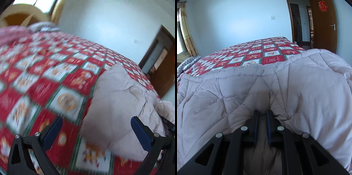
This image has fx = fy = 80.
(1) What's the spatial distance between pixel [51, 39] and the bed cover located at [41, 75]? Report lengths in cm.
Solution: 60
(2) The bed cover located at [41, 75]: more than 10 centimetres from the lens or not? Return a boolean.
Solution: True
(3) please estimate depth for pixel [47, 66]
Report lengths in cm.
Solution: 30
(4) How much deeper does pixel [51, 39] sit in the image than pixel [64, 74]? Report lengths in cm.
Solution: 34
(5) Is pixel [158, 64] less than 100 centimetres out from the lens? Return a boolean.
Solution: False
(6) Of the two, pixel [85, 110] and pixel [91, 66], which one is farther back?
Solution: pixel [91, 66]
